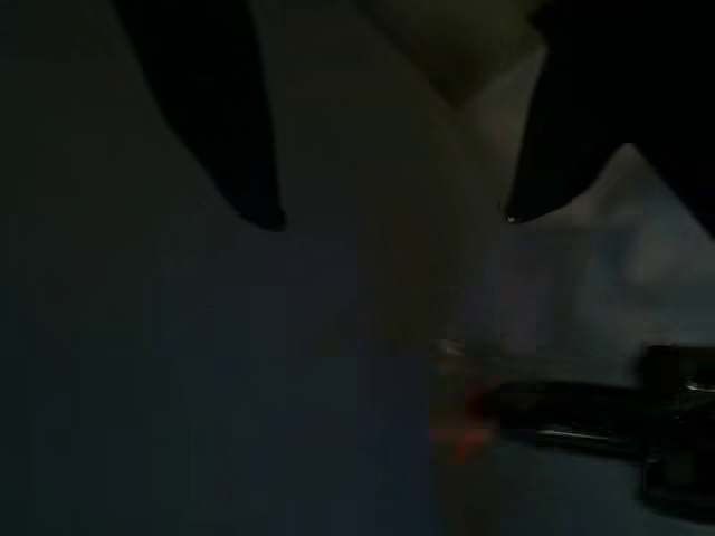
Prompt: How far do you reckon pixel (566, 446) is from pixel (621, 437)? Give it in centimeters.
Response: 2.0 centimeters

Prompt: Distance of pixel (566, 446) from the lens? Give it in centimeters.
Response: Its depth is about 17.2 centimeters.

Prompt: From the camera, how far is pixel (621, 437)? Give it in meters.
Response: About 0.163 meters.

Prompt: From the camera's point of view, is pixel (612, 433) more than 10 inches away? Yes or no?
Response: no

